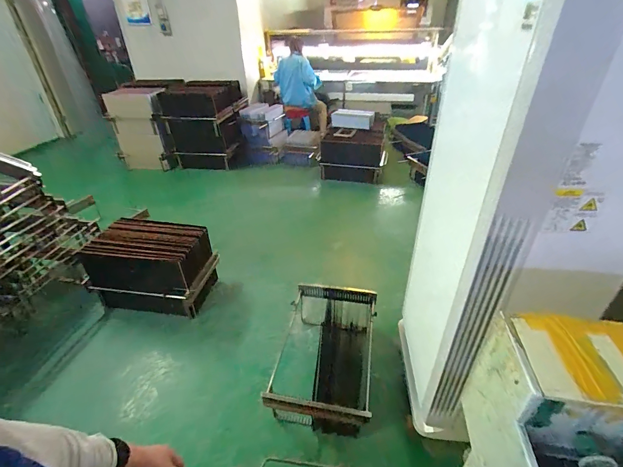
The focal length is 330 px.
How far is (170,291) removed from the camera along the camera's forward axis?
1881 millimetres

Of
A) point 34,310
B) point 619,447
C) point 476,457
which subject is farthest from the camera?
point 34,310

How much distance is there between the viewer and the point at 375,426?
1444mm

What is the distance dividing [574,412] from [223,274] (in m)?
2.145

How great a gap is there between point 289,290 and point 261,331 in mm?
291

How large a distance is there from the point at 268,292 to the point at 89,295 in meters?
1.094

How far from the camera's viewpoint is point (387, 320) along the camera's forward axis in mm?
1986

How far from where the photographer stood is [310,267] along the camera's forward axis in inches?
103.27

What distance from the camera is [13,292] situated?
183.1 centimetres

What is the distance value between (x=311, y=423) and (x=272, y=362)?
354 millimetres

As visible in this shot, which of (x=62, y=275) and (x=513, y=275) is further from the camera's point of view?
(x=62, y=275)

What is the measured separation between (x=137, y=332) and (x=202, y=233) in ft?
2.356

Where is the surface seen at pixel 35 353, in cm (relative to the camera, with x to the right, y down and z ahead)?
(-157.6, 68.8, 186.4)

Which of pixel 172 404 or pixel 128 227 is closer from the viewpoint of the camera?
pixel 172 404

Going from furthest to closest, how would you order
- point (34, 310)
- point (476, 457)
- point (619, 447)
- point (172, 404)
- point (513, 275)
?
point (34, 310)
point (172, 404)
point (513, 275)
point (476, 457)
point (619, 447)

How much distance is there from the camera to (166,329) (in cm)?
196.5

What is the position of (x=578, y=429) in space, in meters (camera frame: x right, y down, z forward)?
(0.370, 0.271, 0.451)

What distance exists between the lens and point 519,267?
805mm

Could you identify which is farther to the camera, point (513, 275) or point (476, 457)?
point (513, 275)

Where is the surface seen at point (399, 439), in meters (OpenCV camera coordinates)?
(0.369, 0.860, 1.362)

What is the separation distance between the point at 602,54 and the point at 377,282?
178.1 cm

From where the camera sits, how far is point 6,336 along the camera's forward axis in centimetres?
183.3

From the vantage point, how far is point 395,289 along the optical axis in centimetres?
204.3
